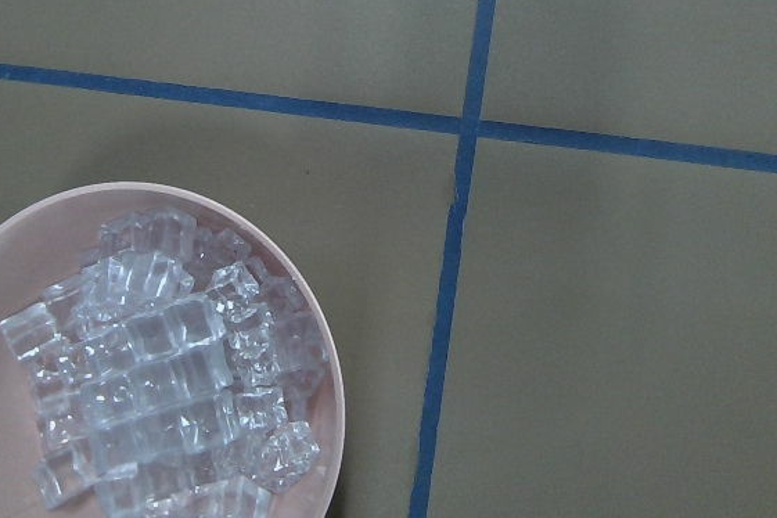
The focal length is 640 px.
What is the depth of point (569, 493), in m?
0.350
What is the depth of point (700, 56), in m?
0.357
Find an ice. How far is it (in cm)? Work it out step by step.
Location: (286, 456)
Opposite edges: (257, 483), (310, 430)
Size in pixels = √((310 − 257)² + (483 − 430)²) = 75 px
True size ≈ 3.8 cm
Depth = focal length × true size / size in pixels = 640 × 3.8 / 75 = 32.4 cm
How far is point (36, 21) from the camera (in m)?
0.408
